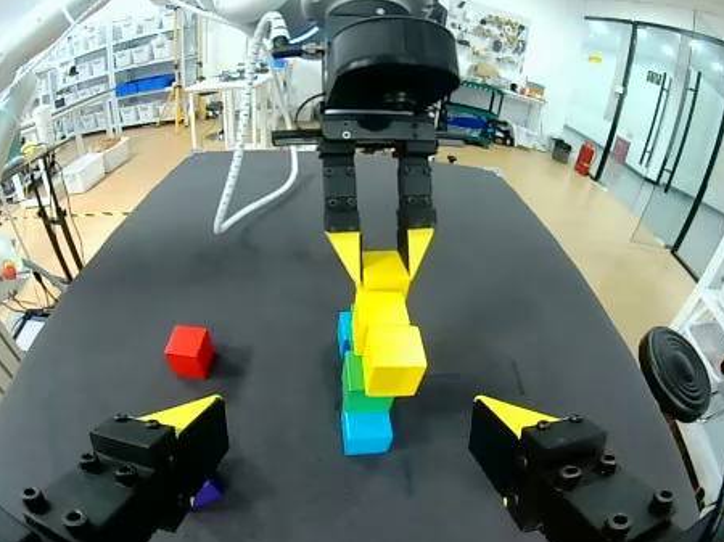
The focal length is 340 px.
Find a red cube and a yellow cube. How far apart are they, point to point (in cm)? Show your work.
Red cube: pixel (187, 351), depth ≈ 23.3 cm
Yellow cube: pixel (394, 354), depth ≈ 18.0 cm
Difference across the image ≈ 15.1 cm
Depth difference = 23.3 - 18.0 = 5.3 cm
Total distance = √(difference across the image² + depth difference²) = √(15.1² + 5.3²) = 16.0 cm
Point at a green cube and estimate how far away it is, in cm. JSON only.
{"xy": [356, 402], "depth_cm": 20.4}
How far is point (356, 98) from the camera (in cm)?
18.3
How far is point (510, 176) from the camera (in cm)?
298.9
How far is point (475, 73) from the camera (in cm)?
363.8
